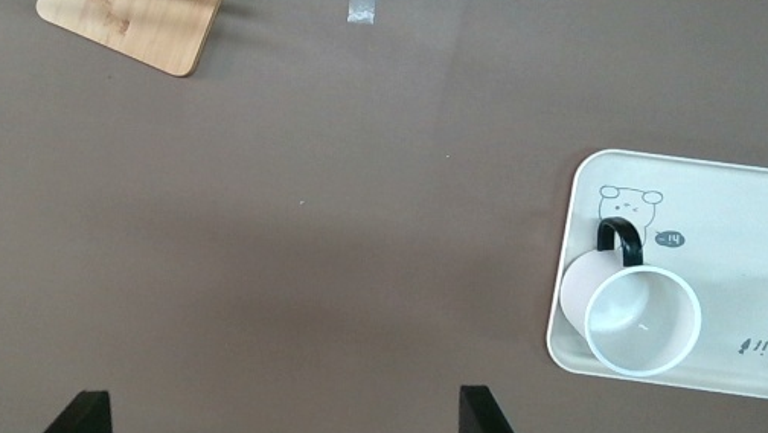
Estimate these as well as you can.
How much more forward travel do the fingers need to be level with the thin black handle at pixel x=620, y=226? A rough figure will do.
34 centimeters.
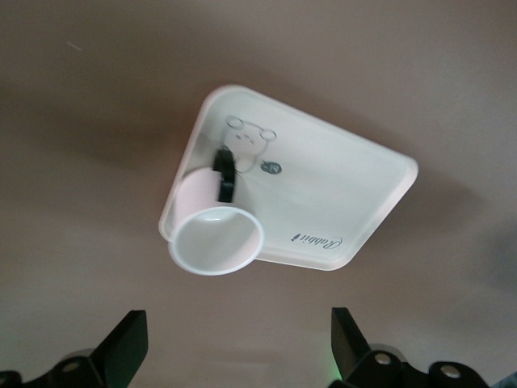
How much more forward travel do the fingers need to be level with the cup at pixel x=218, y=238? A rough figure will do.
22 centimeters.
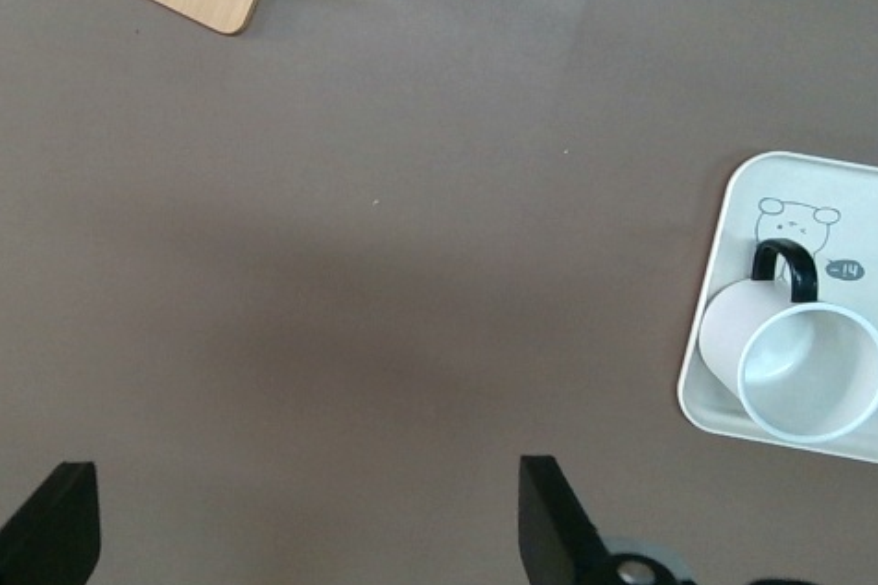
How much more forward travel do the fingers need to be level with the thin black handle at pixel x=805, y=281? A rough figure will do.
29 centimeters.
